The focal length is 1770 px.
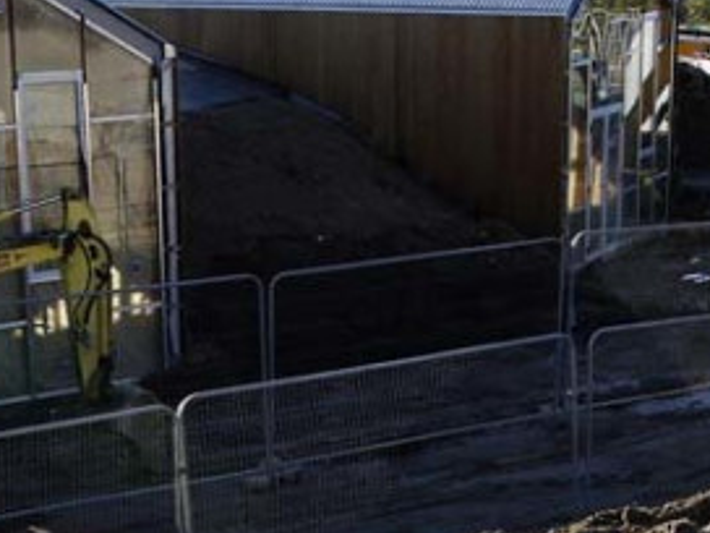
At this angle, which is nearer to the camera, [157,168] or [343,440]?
[343,440]

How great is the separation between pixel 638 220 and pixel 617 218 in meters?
0.90

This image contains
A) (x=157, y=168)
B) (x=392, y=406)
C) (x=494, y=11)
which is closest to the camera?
(x=392, y=406)

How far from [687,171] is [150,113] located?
1395cm

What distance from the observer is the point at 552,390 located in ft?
58.9

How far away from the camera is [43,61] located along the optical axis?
18.4 metres

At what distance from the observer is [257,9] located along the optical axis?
27085 mm

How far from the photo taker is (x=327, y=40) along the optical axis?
26.2 m

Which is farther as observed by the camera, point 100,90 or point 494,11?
point 494,11

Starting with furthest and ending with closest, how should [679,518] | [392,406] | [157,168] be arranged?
[157,168], [392,406], [679,518]

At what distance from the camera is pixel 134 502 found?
14938 mm

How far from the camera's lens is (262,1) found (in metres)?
27.1

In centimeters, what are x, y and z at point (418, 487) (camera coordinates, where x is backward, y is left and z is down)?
(-1579, -56, 197)

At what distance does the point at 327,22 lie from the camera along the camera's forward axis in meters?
26.2

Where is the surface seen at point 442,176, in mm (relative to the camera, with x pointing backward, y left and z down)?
(-25250, -1223, -1269)

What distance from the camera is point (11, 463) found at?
1454 centimetres

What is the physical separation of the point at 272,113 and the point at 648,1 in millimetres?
5861

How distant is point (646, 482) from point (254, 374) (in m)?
5.10

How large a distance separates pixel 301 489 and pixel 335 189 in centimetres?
955

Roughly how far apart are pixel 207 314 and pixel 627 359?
519 centimetres

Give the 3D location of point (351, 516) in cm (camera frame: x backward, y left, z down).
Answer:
(-1495, 4, 211)

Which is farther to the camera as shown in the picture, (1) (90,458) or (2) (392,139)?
(2) (392,139)

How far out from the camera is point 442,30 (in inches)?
982
